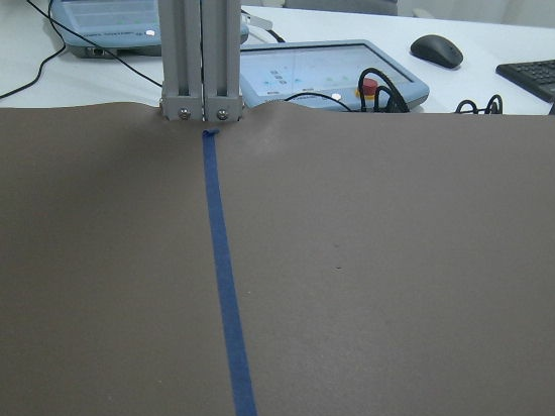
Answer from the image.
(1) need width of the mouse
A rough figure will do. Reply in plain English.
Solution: About 5 cm.
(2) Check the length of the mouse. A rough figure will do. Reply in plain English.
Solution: It's 9 cm long.
